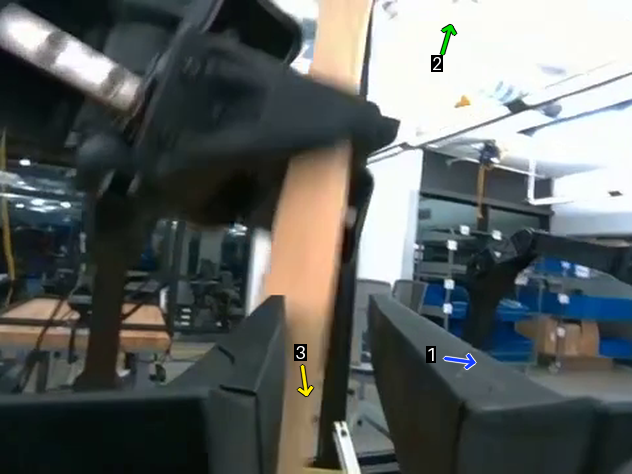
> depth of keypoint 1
0.07 m
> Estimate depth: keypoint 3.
0.11 m
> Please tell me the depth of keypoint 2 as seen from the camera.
3.27 m
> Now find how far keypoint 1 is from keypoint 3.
0.05 m
